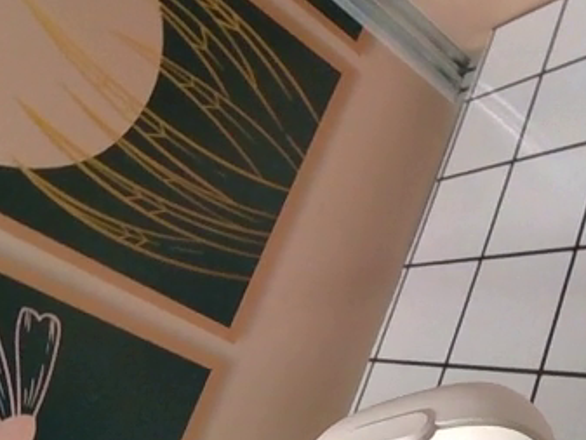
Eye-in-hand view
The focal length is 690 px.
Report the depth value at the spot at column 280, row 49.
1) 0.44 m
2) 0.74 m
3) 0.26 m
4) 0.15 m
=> 2) 0.74 m
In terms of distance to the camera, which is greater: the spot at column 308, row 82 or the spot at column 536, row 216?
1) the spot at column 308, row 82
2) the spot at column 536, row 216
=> 1) the spot at column 308, row 82
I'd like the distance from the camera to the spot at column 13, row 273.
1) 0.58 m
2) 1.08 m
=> 1) 0.58 m
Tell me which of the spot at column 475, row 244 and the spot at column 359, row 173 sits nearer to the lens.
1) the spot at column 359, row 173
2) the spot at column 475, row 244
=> 2) the spot at column 475, row 244
